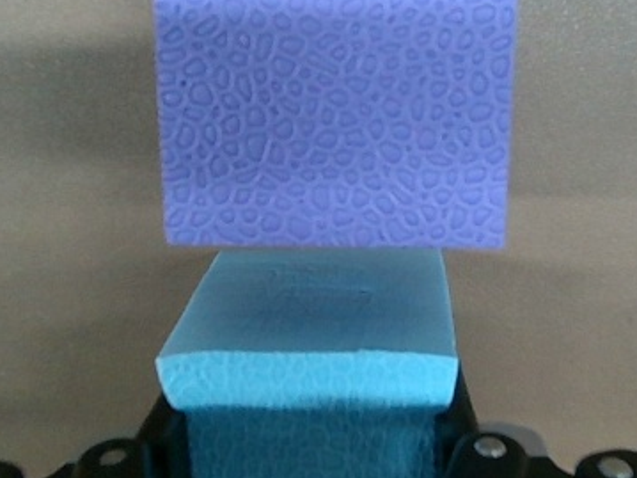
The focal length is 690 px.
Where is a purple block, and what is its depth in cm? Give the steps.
Pixel: (336, 31)
Endpoints: (157, 70), (511, 70)
Span in the image = 511 - 157 = 354 px
Actual span: about 5.8 cm
Distance from the camera = focal length * actual span / span in the image = 690 * 5.8 / 354 = 11.3 cm
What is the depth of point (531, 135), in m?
0.18
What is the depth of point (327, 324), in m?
0.14
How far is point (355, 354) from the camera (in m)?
0.12
